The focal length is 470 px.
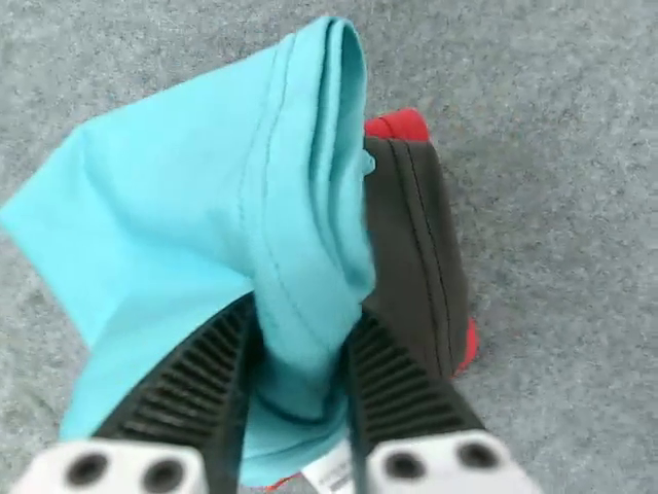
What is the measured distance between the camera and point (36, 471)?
0.232 feet

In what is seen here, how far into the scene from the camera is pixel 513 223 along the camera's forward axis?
0.278m

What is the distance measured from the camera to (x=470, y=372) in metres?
0.275

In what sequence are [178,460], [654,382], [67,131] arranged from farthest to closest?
1. [67,131]
2. [654,382]
3. [178,460]

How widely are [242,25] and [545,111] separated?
19.6 centimetres

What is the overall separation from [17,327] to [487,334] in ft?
0.951

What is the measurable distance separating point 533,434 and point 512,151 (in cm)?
16.5

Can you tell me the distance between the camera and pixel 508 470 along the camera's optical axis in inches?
2.88

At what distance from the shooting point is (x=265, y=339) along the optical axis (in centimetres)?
12.2

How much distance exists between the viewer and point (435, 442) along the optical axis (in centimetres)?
7.7

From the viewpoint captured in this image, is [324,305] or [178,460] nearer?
[178,460]

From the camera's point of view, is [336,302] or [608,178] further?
[608,178]

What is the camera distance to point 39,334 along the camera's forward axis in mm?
294

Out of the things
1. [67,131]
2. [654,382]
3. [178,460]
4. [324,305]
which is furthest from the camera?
[67,131]

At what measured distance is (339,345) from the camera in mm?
118

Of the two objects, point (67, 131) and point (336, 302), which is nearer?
point (336, 302)

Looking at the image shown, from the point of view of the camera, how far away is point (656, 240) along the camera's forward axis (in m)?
0.271

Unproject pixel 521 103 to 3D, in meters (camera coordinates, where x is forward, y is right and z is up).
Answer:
(0.283, 0.120, 0.083)

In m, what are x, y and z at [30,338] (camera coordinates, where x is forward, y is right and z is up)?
(0.294, -0.184, -0.061)

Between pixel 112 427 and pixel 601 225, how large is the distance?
0.280 meters

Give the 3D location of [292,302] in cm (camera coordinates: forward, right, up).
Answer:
(11.8, -0.8, -1.6)

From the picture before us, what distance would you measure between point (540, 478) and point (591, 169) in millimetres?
181

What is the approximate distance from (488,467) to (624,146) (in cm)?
26.8
